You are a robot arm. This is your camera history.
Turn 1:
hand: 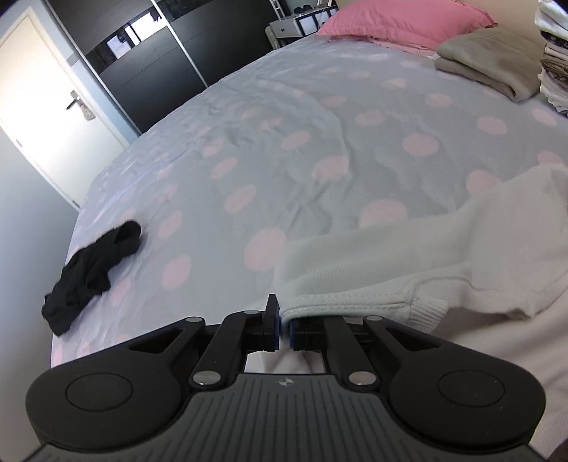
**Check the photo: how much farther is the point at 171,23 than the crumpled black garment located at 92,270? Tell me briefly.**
It's 100.0cm deeper.

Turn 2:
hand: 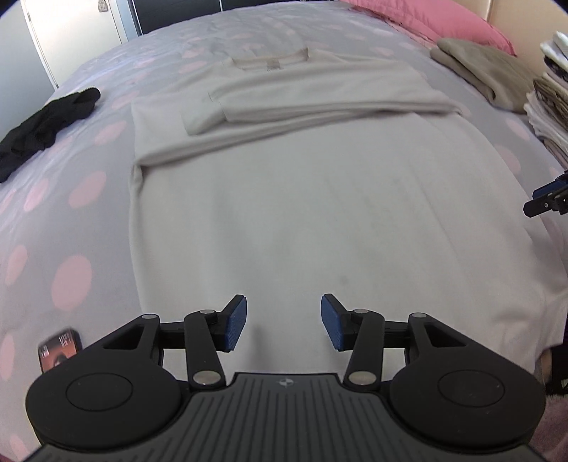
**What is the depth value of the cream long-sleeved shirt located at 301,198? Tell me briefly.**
I'd say 26.1cm.

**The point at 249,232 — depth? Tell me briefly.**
Somewhere near 24.2cm.

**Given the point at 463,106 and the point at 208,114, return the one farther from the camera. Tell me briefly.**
The point at 463,106, by depth.

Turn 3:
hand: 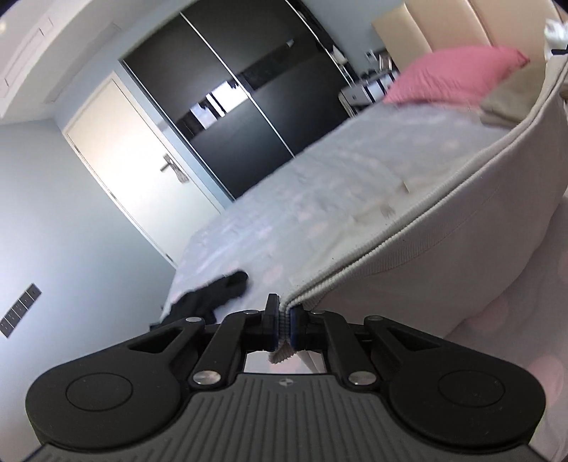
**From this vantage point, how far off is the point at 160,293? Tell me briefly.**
Somewhere near 215.8cm.

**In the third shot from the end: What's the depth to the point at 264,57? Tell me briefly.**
Somewhere near 120.3cm.

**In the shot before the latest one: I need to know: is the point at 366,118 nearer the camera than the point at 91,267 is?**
Nope.

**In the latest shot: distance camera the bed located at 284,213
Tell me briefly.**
Depth: 98.7cm.

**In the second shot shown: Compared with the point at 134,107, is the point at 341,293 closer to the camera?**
Yep.

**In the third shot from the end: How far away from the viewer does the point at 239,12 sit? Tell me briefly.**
The point at 239,12 sits about 160.5cm away.

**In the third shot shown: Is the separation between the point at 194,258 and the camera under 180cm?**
Yep.

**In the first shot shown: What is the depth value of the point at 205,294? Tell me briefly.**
It's 37.4cm away.

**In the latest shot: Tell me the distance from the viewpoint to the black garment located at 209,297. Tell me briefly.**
The camera is 68.1cm from the black garment located at 209,297.

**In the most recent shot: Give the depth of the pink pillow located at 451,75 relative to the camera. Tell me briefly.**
The depth is 74.7cm.

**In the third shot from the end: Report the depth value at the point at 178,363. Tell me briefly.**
Maybe 6.8cm.

